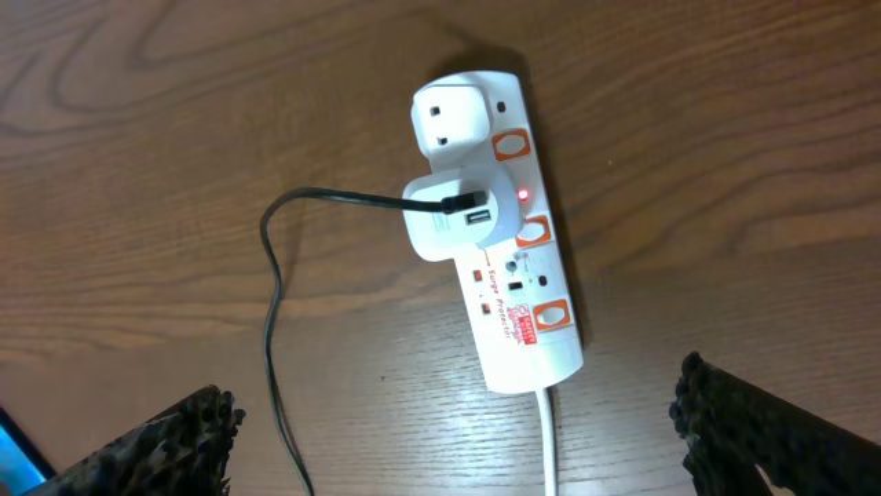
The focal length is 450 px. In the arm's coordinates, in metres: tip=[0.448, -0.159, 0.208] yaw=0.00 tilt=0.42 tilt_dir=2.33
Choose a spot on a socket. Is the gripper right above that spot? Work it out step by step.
Socket: pixel (512, 234)
Where the gripper would land: (528, 264)
Offset right in the image ~ -0.008 m
Offset up in the image ~ 0.021 m
Image right, in the arm's axes = (cos(yaw), sin(yaw)) = (cos(0.00), sin(0.00)) = (1.000, 0.000)
Image up, in the arm's axes = (-sin(yaw), cos(yaw)) = (0.000, 1.000)
Move = offset right * image right + offset up * image up = -0.008 * (1.000, 0.000) + 0.021 * (0.000, 1.000) = (-0.008, 0.021) m
Target = tip + move = (0.448, -0.159) + (-0.008, 0.021) = (0.440, -0.138) m
Length of the move = sqrt((-0.008)**2 + 0.021**2) = 0.022 m
Lined up (within 0.02 m)? 0.022 >= 0.02, so no
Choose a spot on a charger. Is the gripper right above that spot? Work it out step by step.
Charger: pixel (277, 277)
Where the gripper would land: (528, 264)
Offset right in the image ~ -0.204 m
Offset up in the image ~ -0.026 m
Image right, in the arm's axes = (cos(yaw), sin(yaw)) = (cos(0.00), sin(0.00)) = (1.000, 0.000)
Image up, in the arm's axes = (-sin(yaw), cos(yaw)) = (0.000, 1.000)
Move = offset right * image right + offset up * image up = -0.204 * (1.000, 0.000) + (-0.026) * (0.000, 1.000) = (-0.204, -0.026) m
Target = tip + move = (0.448, -0.159) + (-0.204, -0.026) = (0.244, -0.185) m
Length of the move = sqrt((-0.204)**2 + (-0.026)**2) = 0.206 m
Lined up (within 0.02 m)? 0.206 >= 0.02, so no
